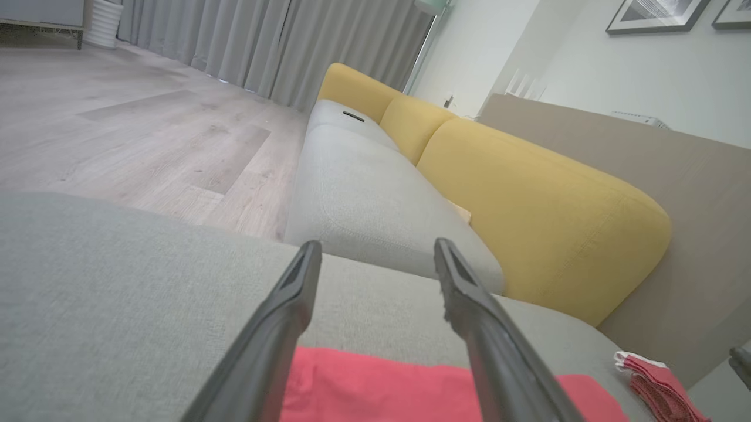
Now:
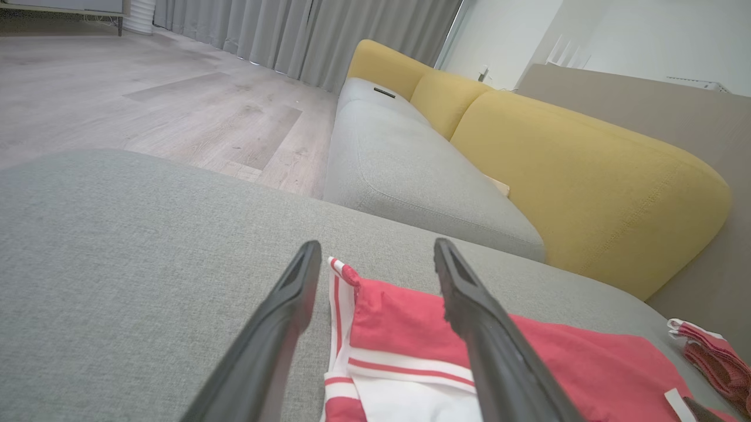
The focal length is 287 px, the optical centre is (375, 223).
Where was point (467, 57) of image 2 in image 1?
[434, 84]
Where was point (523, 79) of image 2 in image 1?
[484, 107]
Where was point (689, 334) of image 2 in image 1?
[633, 367]
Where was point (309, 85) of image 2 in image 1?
[280, 104]
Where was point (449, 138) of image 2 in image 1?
[416, 163]
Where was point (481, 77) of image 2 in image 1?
[446, 104]
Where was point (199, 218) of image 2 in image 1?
[129, 279]
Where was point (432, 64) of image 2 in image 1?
[401, 88]
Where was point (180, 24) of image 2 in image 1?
[146, 39]
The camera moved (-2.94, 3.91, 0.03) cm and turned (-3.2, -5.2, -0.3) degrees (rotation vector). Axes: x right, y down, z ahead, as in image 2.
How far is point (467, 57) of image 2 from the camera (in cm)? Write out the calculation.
Match in image 1: (434, 84)
Lens distortion: small
Without the rotation = (434, 84) rotated by (3.2, 5.2, 0.3) degrees = (465, 60)
Shift in y = 60 - 57 = 3 px, too small to triangulate
Depth by eye ~ 255.3 cm
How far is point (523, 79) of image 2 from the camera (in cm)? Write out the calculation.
Match in image 1: (484, 107)
Lens distortion: small
Without the rotation = (484, 107) rotated by (3.2, 5.2, 0.3) degrees = (519, 83)
Shift in x = 519 - 523 = -4 px, too small to triangulate
Depth by eye ~ 169.1 cm
